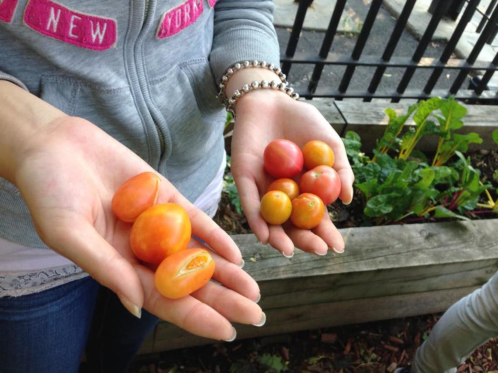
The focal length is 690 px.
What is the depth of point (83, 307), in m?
0.616
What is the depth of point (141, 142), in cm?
58.9
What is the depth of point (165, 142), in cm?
59.7
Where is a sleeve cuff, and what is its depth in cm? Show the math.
Location: (243, 49)
Edges: (209, 56), (276, 42)
Apparent size = sqrt((276 - 209)**2 + (56 - 42)**2) = 68 px
True size ~ 6.3 cm
Depth = focal length * true size / apparent size = 690 * 6.3 / 68 = 63.9 cm
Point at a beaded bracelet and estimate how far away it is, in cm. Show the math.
Location: (254, 84)
Edges: (220, 90), (285, 77)
Apparent size = sqrt((285 - 220)**2 + (90 - 77)**2) = 66 px
True size ~ 6.1 cm
Depth = focal length * true size / apparent size = 690 * 6.1 / 66 = 63.8 cm
